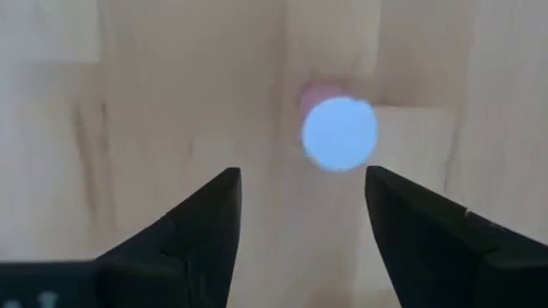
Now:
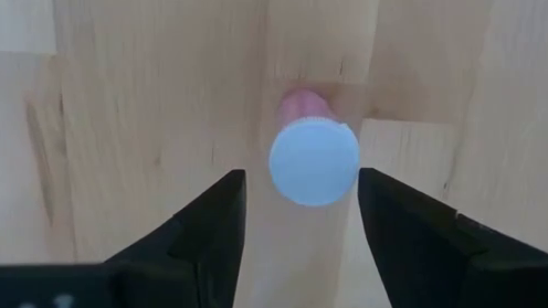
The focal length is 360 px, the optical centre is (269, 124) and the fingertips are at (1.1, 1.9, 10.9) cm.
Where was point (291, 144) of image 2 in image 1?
[322, 119]
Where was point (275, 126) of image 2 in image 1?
[300, 113]
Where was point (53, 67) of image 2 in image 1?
[95, 74]
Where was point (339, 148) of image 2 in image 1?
[362, 122]
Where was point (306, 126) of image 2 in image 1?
[333, 103]
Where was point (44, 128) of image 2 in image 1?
[89, 131]
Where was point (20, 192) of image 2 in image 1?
[66, 194]
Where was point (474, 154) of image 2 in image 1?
[471, 134]
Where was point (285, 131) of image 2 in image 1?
[314, 112]
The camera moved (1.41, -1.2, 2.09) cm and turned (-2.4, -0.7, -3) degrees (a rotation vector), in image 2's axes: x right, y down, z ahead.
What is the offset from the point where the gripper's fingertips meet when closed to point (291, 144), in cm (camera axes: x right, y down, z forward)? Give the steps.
In image 1: (322, 119)
Lens distortion: small
Corrected for the turn = (322, 119) rotated by (2.4, 0.7, 3) degrees = (327, 107)
Shift in y = 107 - 144 = -37 px
Pixels from centre = 107 - 124 = -17 px
Depth = (focal length · move down - pixels from centre · move ahead) / shift = (360 · (-1.2) - (-17) · 2.09) / (-37) = (-432 - (-35.53)) / (-37) = -396.47 / (-37) = 10.7 cm
Right of the camera = (x - centre x) · depth / focal length = (291 - 269) · 10.7 / 360 = 0.7 cm
Down from the camera = (y - centre y) · depth / focal length = (144 - 124) · 10.7 / 360 = 0.6 cm
From the fingertips = (right, down, depth) - fingertips = (0.7, 0.6, 10.7) - (1.1, 1.9, 10.9) = (-0.4, -1.3, -0.2) cm
Between the fingers? maybe
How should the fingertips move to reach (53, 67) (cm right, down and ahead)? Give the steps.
In image 1: (95, 74)
Lens distortion: small
Corrected for the turn = (95, 74) rotated by (2.4, 0.7, 3) degrees = (102, 50)
Shift in x = 102 - 53 = 49 px
Pixels from centre = 102 - 269 = -167 px
Depth = (focal length · move right - pixels from centre · move ahead) / shift = (360 · 1.41 - (-167) · 2.09) / 49 = (507.6 - (-349.03)) / 49 = 856.63 / 49 = 17.5 cm
Right of the camera = (x - centre x) · depth / focal length = (53 - 269) · 17.5 / 360 = -10.5 cm
Down from the camera = (y - centre y) · depth / focal length = (67 - 124) · 17.5 / 360 = -2.8 cm
From the fingertips = (right, down, depth) - fingertips = (-10.5, -2.8, 17.5) - (1.1, 1.9, 10.9) = (-11.6, -4.7, 6.6) cm
Between the fingers? no
